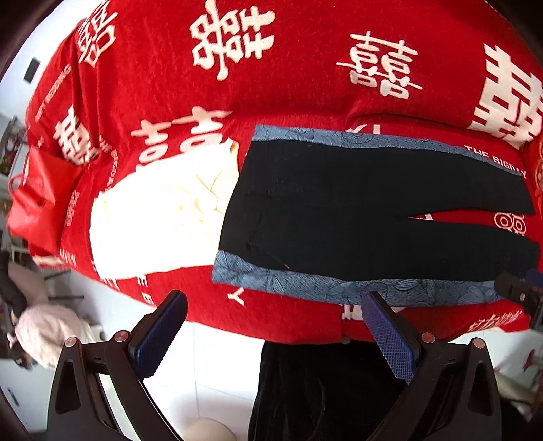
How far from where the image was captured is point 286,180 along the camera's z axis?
41.7 cm

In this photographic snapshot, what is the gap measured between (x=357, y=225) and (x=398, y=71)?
1.199ft

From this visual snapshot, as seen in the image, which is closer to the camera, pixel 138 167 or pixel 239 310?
pixel 239 310

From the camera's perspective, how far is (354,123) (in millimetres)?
463

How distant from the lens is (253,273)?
0.373 m

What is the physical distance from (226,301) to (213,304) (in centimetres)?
3.4

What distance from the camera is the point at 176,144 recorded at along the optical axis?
0.560 metres

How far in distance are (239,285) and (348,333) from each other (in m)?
0.243

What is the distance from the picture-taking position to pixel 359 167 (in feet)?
1.322

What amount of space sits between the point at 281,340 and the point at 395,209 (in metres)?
0.357

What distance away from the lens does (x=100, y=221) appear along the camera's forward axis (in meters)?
0.546

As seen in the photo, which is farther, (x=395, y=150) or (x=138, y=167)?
(x=138, y=167)

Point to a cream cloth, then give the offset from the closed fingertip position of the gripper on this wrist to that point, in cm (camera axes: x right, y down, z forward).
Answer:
(153, 224), offset (-30.1, -5.0, 33.8)

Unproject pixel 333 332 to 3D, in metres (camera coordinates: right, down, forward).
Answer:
(0.120, 0.202, 0.368)

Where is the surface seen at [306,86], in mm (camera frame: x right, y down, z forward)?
(78, -333, 397)

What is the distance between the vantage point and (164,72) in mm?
368

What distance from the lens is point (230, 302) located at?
16.14 inches
